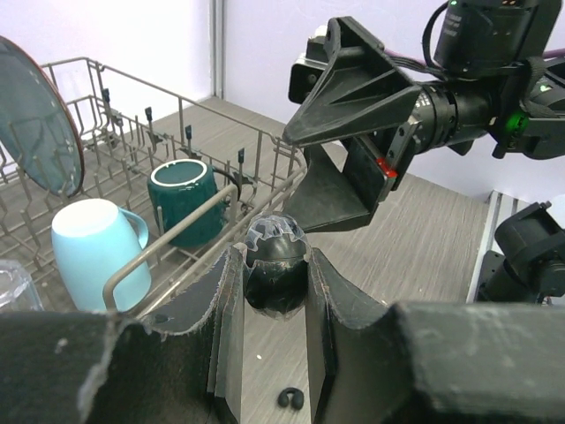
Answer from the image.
Is the spot at pixel (x=63, y=239) nearer the camera than the spot at pixel (x=358, y=59) is? Answer: No.
Give me the depth of the spot at pixel (x=417, y=272). Use cm. No need to be exact. Number only. Answer: 51
Could you estimate how far the spot at pixel (x=504, y=52) is from the camera? Use cm. No need to be exact. Number only. Answer: 24
Say the depth of the spot at pixel (x=177, y=147). Use cm. No need to be exact. Number only. Answer: 69
How far apart, point to point, are the spot at pixel (x=177, y=147) and the spot at pixel (x=417, y=272)? Use cm. No need to be exact. Number only. Answer: 50
closest to cam between the spot at pixel (x=353, y=366) and the spot at pixel (x=214, y=272)? Answer: spot at pixel (x=353, y=366)
If you measured straight from the spot at pixel (x=504, y=52) to the spot at pixel (x=214, y=272) with a ruler, what would you get? Use cm. No need to be exact. Number only. Answer: 26
